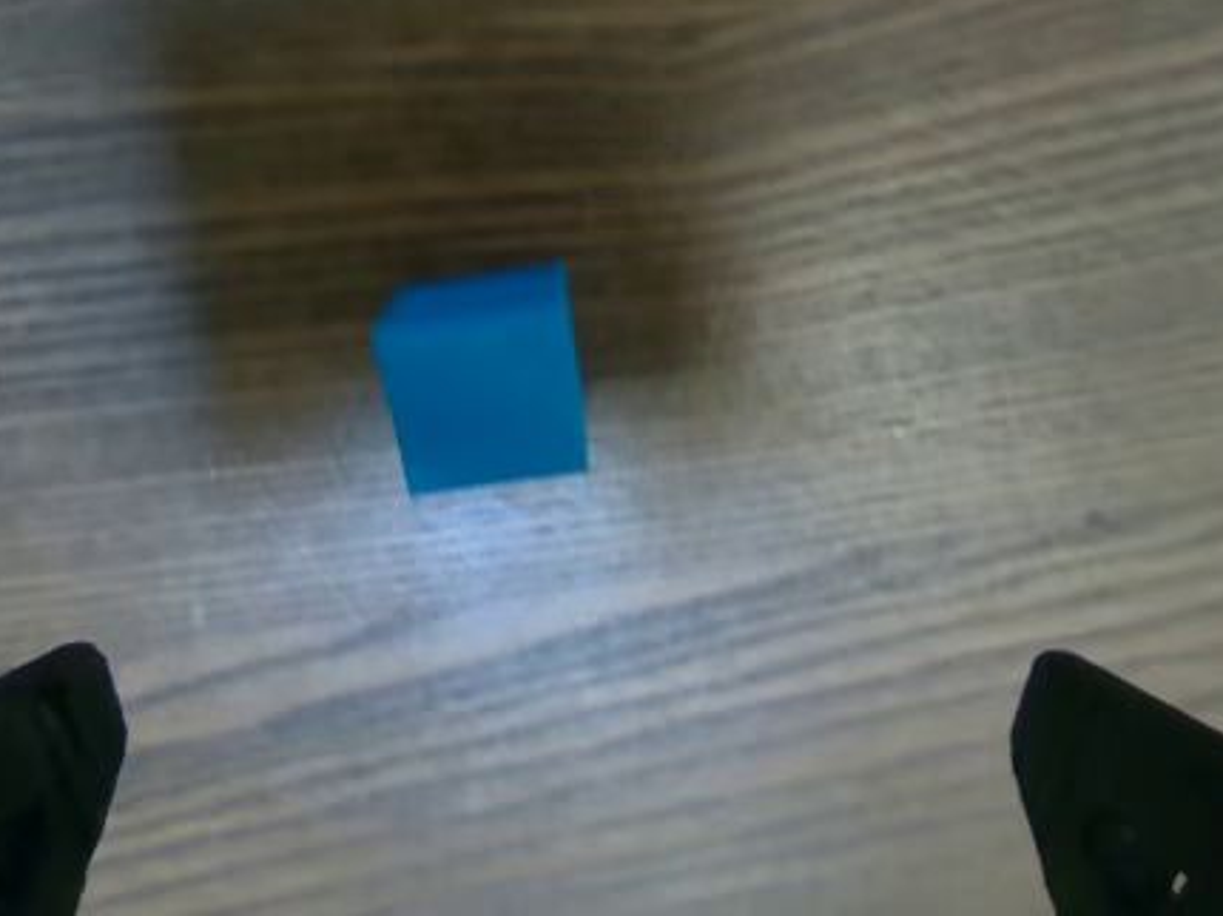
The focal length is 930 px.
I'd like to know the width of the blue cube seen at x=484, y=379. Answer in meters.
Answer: I'd say 0.026 m.
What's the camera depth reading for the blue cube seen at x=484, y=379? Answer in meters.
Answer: About 0.125 m.
